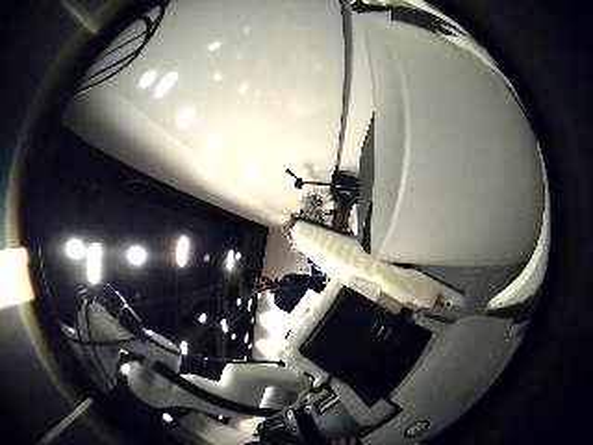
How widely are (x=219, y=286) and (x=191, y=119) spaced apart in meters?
5.00

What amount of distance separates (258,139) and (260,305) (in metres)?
6.80

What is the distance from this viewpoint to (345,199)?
1521 mm

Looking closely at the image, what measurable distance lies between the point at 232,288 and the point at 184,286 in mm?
2176

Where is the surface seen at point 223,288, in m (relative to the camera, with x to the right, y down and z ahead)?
(-2.495, 2.409, 4.275)

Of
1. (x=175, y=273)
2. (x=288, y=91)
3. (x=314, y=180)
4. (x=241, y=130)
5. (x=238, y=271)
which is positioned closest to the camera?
(x=288, y=91)

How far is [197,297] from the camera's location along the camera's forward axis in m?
3.38

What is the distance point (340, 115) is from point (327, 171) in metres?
0.64

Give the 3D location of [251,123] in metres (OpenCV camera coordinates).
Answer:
(-0.288, -0.636, 0.790)

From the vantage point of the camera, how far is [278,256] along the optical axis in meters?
7.06

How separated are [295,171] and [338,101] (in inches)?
33.57

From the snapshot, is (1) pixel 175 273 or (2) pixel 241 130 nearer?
(2) pixel 241 130

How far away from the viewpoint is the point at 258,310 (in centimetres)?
573.8

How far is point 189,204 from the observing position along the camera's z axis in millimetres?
3284

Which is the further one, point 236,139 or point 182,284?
point 182,284

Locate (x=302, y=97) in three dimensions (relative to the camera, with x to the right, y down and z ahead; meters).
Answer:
(0.041, -0.612, 0.559)

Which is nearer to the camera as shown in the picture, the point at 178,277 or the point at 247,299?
the point at 178,277

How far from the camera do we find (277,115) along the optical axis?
711 mm

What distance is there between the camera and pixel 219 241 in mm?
4421

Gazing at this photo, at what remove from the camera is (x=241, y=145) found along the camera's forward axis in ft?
3.45

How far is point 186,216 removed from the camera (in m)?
3.19

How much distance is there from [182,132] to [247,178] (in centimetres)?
94.7

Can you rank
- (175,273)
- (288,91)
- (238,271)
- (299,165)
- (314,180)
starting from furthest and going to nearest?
1. (238,271)
2. (175,273)
3. (314,180)
4. (299,165)
5. (288,91)
